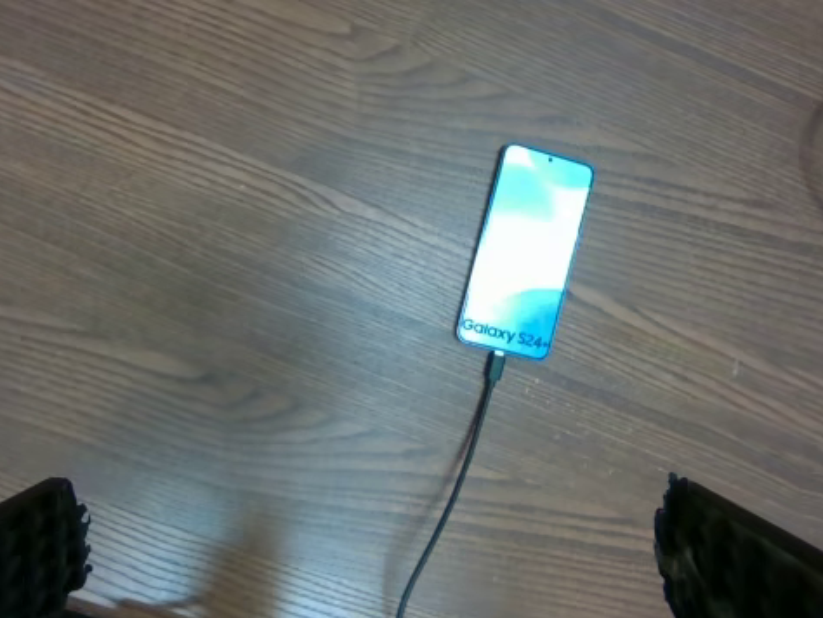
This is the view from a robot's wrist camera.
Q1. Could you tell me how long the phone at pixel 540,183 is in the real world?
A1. I'd guess 15.4 centimeters.

